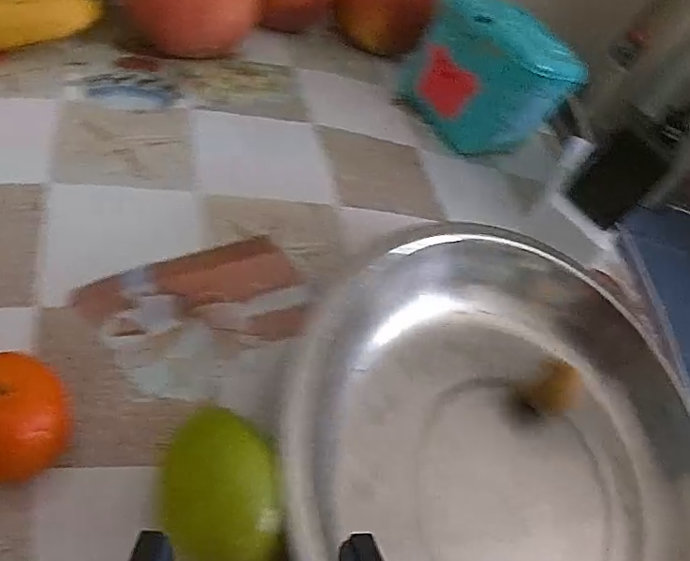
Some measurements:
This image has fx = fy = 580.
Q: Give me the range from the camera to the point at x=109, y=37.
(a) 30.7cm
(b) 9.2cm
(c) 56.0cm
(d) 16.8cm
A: (a) 30.7cm
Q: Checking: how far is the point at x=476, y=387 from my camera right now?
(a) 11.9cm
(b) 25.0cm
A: (b) 25.0cm
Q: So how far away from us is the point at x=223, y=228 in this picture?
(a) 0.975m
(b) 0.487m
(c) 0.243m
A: (c) 0.243m
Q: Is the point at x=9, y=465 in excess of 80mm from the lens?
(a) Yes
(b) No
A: (a) Yes
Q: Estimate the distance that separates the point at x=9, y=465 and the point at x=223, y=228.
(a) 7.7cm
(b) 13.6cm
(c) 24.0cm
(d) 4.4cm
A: (b) 13.6cm
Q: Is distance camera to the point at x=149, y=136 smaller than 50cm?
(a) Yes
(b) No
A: (a) Yes
